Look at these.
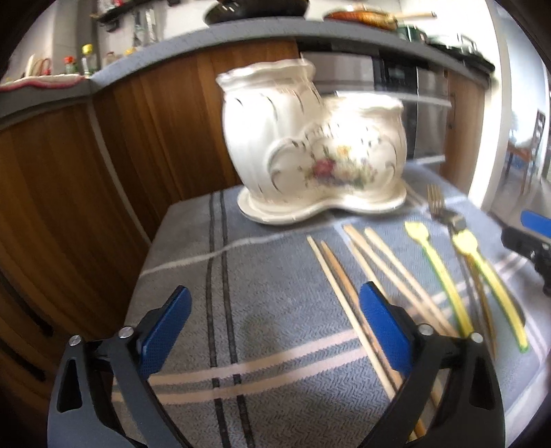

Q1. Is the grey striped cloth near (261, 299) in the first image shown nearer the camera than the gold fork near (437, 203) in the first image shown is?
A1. yes

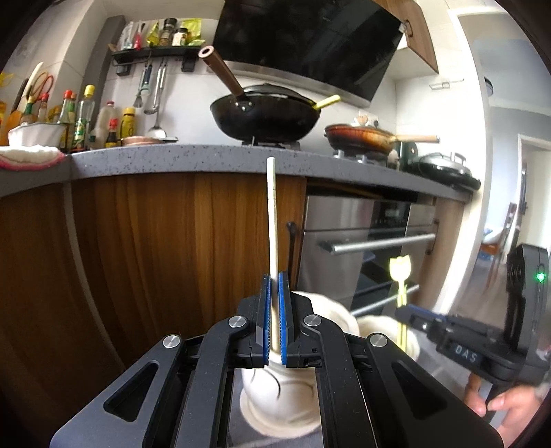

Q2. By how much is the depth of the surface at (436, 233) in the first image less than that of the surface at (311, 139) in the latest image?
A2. 82.9cm

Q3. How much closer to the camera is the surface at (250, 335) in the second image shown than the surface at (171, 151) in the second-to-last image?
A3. 32.6cm

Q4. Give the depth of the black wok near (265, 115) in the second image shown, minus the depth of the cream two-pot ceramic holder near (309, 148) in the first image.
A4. 35.4cm

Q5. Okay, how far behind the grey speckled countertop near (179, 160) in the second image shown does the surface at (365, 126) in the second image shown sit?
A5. 40.1cm

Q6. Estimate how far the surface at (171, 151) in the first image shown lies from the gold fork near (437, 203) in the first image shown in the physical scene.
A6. 48.9cm

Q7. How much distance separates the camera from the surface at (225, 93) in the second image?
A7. 78.2cm

